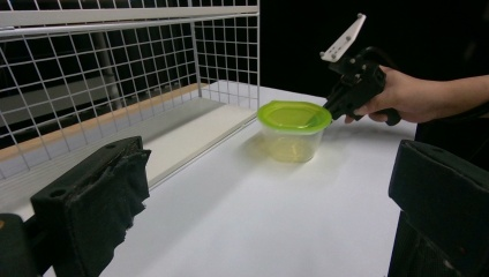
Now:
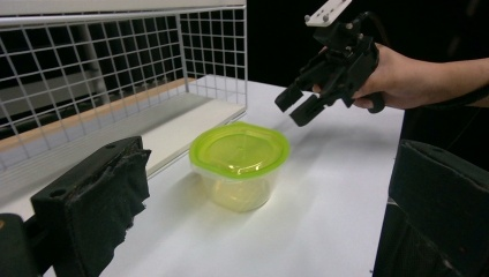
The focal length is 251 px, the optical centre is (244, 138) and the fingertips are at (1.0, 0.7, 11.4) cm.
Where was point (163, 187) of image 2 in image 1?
[174, 190]
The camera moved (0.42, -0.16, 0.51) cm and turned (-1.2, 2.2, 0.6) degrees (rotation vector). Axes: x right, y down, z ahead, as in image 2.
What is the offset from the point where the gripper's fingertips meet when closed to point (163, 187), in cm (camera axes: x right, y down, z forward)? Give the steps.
Match in image 1: (174, 190)
Lens distortion: small
Corrected for the turn = (174, 190) rotated by (1.2, -2.2, -0.6) degrees = (164, 186)
Disparity in x = 164 - 163 = 1 px, too small to triangulate
Estimated depth ≈ 30.6 cm
Right of the camera = (x - centre x) * depth / focal length = (163 - 244) * 30.6 / 251 = -9.9 cm
Down from the camera = (y - centre y) * depth / focal length = (187 - 138) * 30.6 / 251 = 6.0 cm
From the fingertips = (right, down, depth) - fingertips = (-9.9, 6.0, 30.6) - (1.0, 0.7, 11.4) = (-10.9, 5.3, 19.2) cm
Is that point where the fingertips would close? no
